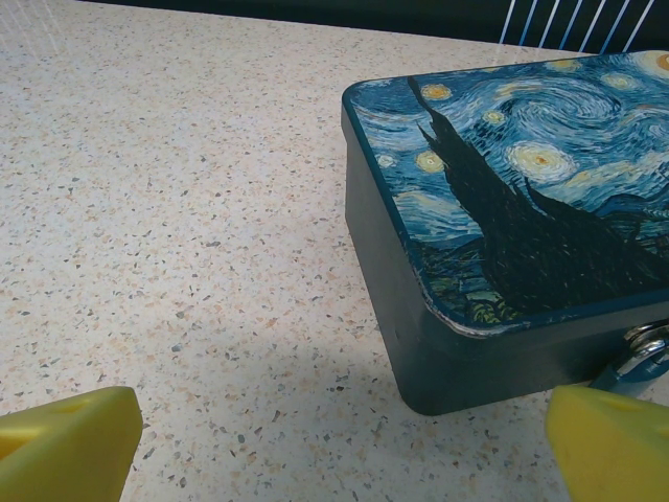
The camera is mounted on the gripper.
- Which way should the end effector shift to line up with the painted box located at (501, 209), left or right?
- Right, that's it.
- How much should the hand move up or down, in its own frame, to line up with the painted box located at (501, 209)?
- Move 3 centimeters up.
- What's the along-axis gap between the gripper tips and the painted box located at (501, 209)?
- 6 centimeters ahead.
